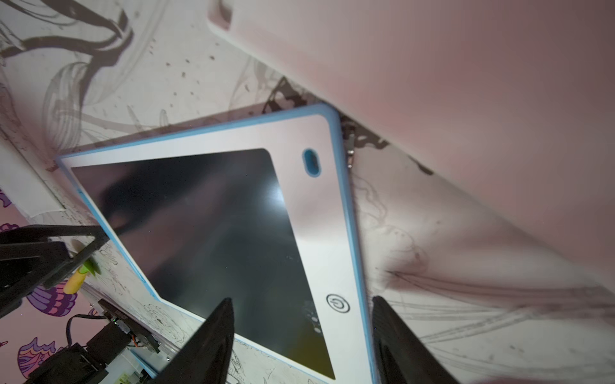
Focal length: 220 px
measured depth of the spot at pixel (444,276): 3 in
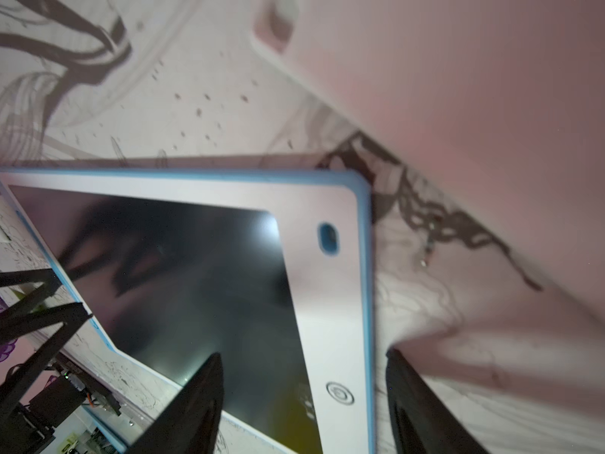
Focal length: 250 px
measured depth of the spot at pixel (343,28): 2 in
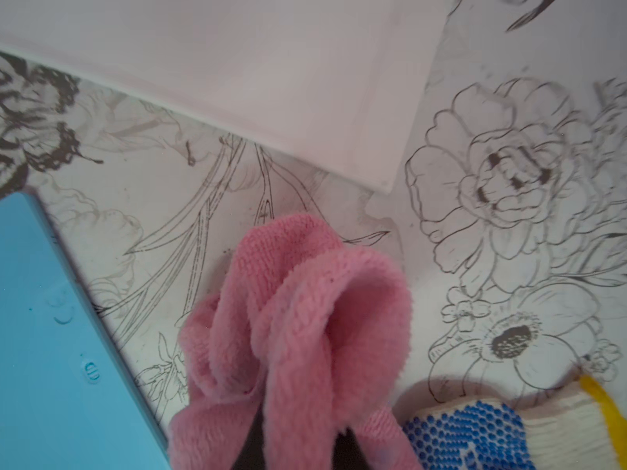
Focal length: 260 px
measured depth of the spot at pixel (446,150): 6 in
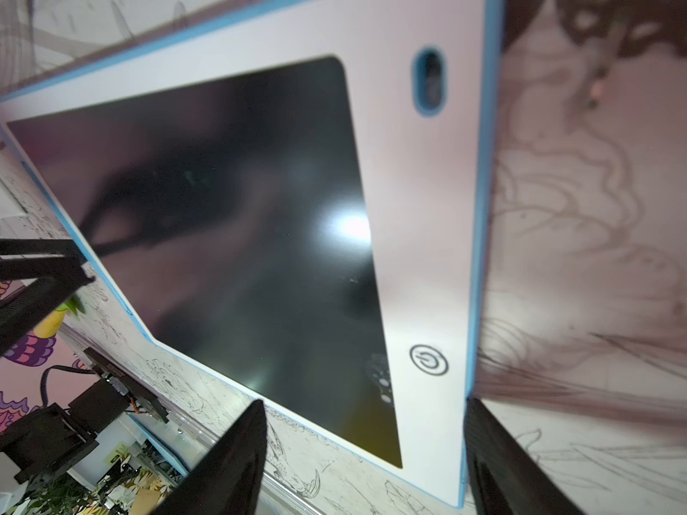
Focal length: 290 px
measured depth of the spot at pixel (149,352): 13 in
